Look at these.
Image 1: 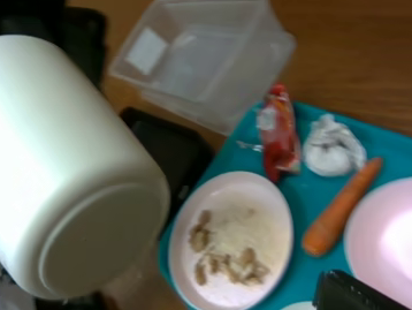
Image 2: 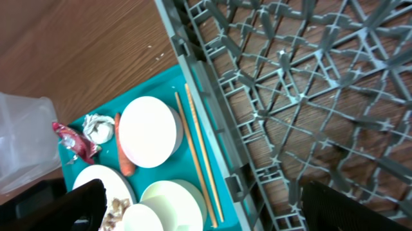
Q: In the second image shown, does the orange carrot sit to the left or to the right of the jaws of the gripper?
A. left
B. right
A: A
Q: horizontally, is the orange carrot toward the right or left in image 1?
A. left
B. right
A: B
